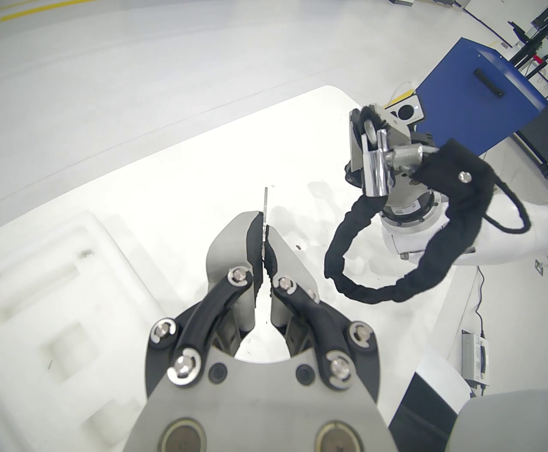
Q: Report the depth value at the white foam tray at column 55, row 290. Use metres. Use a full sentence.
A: The z-distance from the camera to the white foam tray at column 55, row 290 is 0.226 metres.
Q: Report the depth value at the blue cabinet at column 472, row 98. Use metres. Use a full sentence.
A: The z-distance from the camera to the blue cabinet at column 472, row 98 is 0.729 metres.
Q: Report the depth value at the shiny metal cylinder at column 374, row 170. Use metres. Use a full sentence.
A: The z-distance from the camera to the shiny metal cylinder at column 374, row 170 is 0.158 metres.
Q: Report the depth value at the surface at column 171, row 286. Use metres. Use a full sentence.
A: The z-distance from the camera to the surface at column 171, row 286 is 0.293 metres.
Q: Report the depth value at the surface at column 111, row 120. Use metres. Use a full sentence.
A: The z-distance from the camera to the surface at column 111, row 120 is 1.123 metres.
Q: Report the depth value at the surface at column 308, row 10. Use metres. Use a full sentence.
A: The z-distance from the camera to the surface at column 308, row 10 is 2.444 metres.
